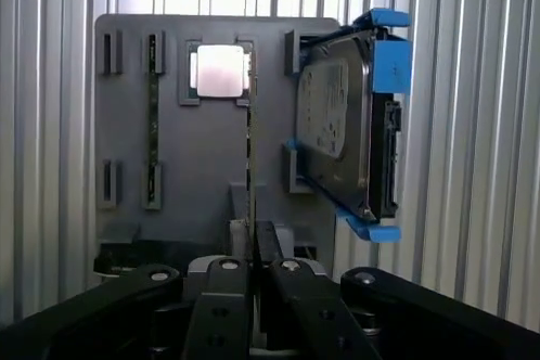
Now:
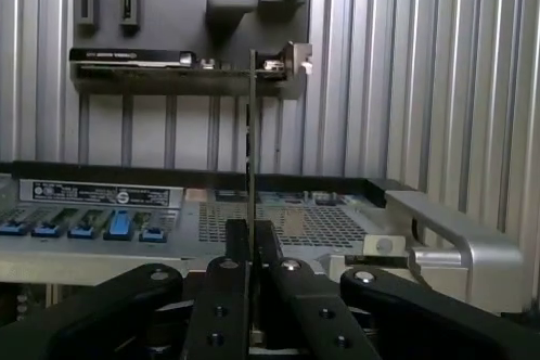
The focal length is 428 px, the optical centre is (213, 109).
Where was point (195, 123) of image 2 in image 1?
hidden
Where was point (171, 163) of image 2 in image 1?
hidden
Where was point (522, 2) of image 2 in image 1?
out of view
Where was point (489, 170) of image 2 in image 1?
hidden
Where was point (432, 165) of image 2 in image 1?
hidden
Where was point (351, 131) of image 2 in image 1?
hidden
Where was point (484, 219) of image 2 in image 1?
out of view
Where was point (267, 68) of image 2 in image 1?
hidden
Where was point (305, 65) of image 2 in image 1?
hidden
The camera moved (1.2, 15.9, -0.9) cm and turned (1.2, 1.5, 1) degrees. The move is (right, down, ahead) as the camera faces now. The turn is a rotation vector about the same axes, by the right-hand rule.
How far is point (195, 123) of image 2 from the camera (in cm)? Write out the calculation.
Match in image 1: hidden, so can't triangulate
Depth ~ 38.9 cm
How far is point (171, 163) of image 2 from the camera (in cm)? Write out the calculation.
Match in image 1: hidden, so can't triangulate
Depth ~ 38.8 cm
